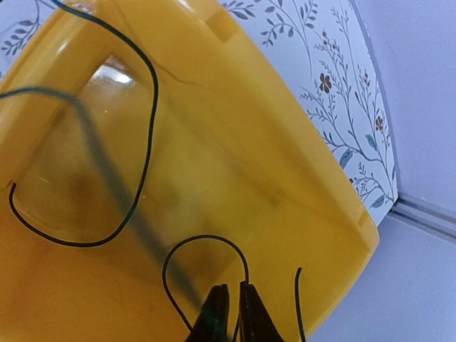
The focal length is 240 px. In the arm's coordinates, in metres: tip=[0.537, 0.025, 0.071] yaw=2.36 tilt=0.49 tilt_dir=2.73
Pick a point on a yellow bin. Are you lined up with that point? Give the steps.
Yellow bin: pixel (244, 172)
Spot straight below the gripper: (189, 234)
Offset right in the image ≈ 0.037 m
Offset up in the image ≈ 0.034 m
Image right, in the arm's axes = (cos(yaw), sin(yaw)) = (cos(2.36), sin(2.36)) = (-0.710, 0.704)
Image up, in the arm's axes = (-sin(yaw), cos(yaw)) = (-0.704, -0.710)
Move = offset right × image right + offset up × image up = 0.037 × (-0.710, 0.704) + 0.034 × (-0.704, -0.710) = (-0.050, 0.002) m
Goal = tip + move = (0.537, 0.025) + (-0.050, 0.002) = (0.487, 0.027) m
Distance to move = √((-0.050)² + 0.002²) = 0.050 m
Lined up (within 0.02 m)? 0.050 ≥ 0.02, so no
